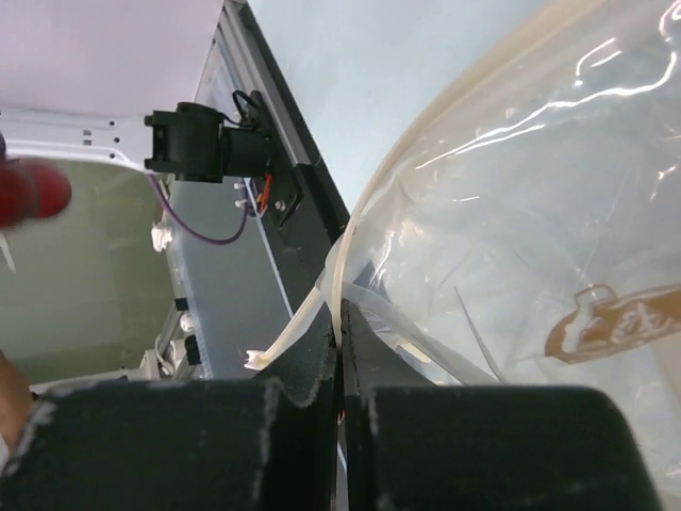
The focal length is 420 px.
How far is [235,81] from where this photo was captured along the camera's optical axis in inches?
25.79

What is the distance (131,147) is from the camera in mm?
450

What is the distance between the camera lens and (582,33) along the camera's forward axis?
0.272m

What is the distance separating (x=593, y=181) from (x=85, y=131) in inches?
18.91

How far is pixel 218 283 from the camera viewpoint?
2.445 feet

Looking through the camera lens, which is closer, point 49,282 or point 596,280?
point 596,280

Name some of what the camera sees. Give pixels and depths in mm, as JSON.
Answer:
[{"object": "zip-top bag", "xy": [500, 202], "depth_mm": 325}]

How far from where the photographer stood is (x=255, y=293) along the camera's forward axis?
0.620m

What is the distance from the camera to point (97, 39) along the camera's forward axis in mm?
653

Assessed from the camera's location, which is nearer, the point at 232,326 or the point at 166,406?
the point at 166,406

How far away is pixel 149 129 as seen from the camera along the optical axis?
455mm

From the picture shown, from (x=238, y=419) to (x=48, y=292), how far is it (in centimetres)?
215.6

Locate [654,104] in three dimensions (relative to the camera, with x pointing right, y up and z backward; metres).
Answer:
(0.183, 0.091, -0.244)

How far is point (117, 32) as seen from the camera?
0.655 metres

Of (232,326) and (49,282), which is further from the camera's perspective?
(49,282)

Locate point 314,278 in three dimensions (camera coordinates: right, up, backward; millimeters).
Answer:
(-36, -23, -488)

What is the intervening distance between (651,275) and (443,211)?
0.155m

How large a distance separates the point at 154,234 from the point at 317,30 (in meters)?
0.710
